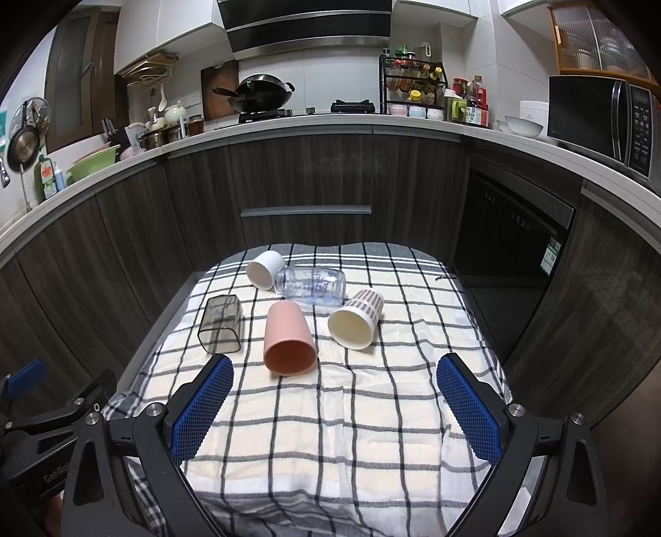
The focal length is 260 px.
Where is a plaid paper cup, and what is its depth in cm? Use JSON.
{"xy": [356, 318], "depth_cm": 36.3}
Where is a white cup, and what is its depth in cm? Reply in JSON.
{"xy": [265, 269], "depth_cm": 48.5}
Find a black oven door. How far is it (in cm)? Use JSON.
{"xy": [512, 231], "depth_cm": 59.9}
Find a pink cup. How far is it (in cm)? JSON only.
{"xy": [288, 339], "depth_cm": 31.5}
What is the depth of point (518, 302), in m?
0.59
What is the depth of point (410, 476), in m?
0.22
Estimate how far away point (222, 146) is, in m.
0.89
